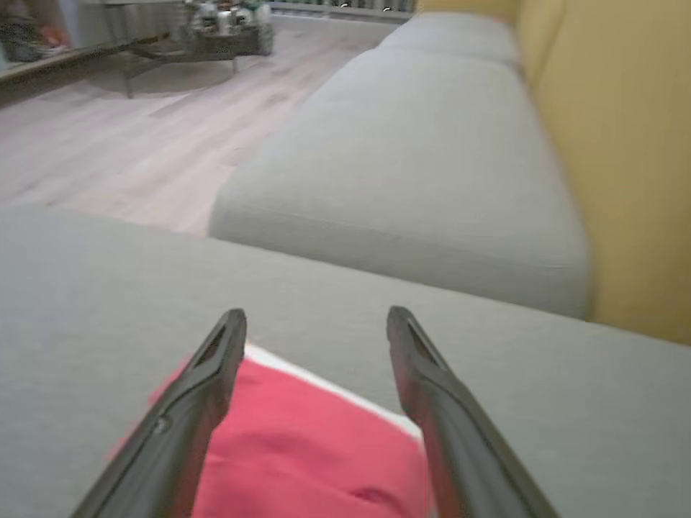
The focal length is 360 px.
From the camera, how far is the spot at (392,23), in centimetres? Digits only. 346.4
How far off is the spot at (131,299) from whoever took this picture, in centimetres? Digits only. 29.6
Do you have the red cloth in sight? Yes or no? Yes
